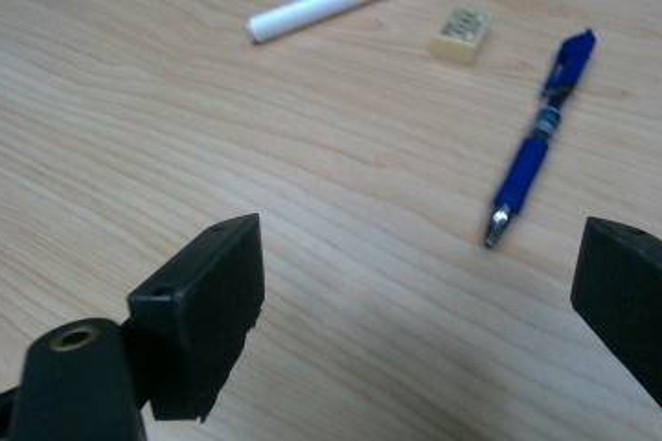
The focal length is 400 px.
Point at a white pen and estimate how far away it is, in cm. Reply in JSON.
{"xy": [285, 22], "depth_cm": 21.8}
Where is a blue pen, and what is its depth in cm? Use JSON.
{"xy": [578, 46], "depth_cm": 19.9}
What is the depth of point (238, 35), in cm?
22.5
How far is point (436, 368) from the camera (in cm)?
12.6
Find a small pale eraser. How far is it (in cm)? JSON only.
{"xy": [455, 45], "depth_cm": 20.1}
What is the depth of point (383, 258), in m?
0.147
